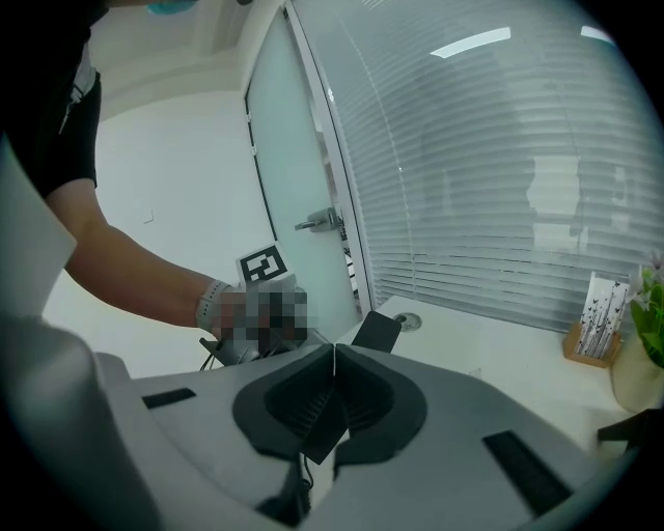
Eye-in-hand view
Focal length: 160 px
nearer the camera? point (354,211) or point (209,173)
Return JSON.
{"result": "point (354,211)"}
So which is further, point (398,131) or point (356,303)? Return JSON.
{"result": "point (356,303)"}
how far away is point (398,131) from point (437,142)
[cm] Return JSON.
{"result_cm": 10}
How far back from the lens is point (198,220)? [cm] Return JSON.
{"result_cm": 93}
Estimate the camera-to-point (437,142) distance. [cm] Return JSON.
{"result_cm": 23}
